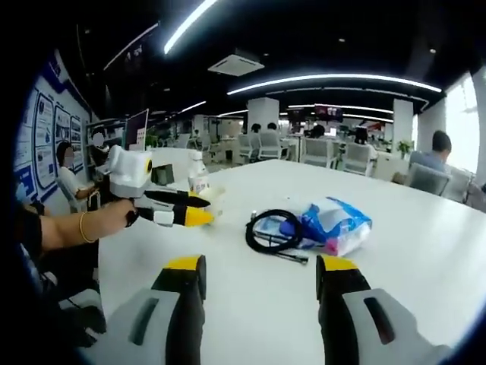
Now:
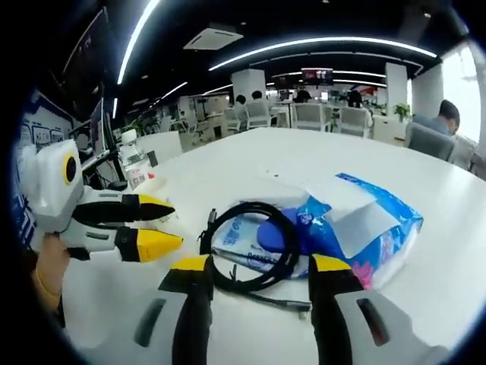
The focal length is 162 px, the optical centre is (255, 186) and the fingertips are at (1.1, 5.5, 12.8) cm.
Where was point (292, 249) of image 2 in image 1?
[299, 234]
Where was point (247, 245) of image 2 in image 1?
[273, 231]
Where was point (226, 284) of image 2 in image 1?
[260, 248]
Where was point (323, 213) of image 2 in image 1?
[315, 215]
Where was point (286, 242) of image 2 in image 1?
[296, 230]
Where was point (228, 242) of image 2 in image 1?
[263, 229]
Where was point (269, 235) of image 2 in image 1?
[286, 227]
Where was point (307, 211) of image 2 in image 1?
[308, 215]
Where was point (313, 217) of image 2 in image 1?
[311, 218]
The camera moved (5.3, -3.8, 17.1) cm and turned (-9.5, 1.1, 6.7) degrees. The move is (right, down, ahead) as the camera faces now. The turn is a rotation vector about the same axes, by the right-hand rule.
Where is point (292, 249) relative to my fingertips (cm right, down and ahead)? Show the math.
Same point in image 1: (299, 234)
Lens distortion: small
Without the rotation = (299, 234) rotated by (9.5, -1.1, -6.7) degrees = (298, 201)
Shift in y = 201 − 249 = -48 px
Pixels from centre = 201 − 186 = 15 px
Depth = (focal length × move down − pixels from centre × move ahead) / shift = (162 × (-3.8) − 15 × 17.1) / (-48) = (-615.6 − 256.5) / (-48) = -872.1 / (-48) = 18.2 cm
Right of the camera ≈ 4.4 cm
Down from the camera ≈ 7.6 cm
From the fingertips = (right, down, depth) − fingertips = (4.4, 7.6, 18.2) − (1.1, 5.5, 12.8) = (3.3, 2.1, 5.4) cm
If I closed now, would that point be between the fingertips? no
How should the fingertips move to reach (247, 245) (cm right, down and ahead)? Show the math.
Same point in image 1: (273, 231)
Lens distortion: small
Without the rotation = (273, 231) rotated by (9.5, -1.1, -6.7) degrees = (273, 201)
Shift in y = 201 − 245 = -44 px
Pixels from centre = 201 − 186 = 15 px
Depth = (focal length × move down − pixels from centre × move ahead) / shift = (162 × (-3.8) − 15 × 17.1) / (-44) = (-615.6 − 256.5) / (-44) = -872.1 / (-44) = 19.8 cm
Right of the camera ≈ -1.1 cm
Down from the camera ≈ 7.6 cm
From the fingertips = (right, down, depth) − fingertips = (-1.1, 7.6, 19.8) − (1.1, 5.5, 12.8) = (-2.2, 2.1, 7.0) cm
If I closed now, would that point be between the fingertips? no
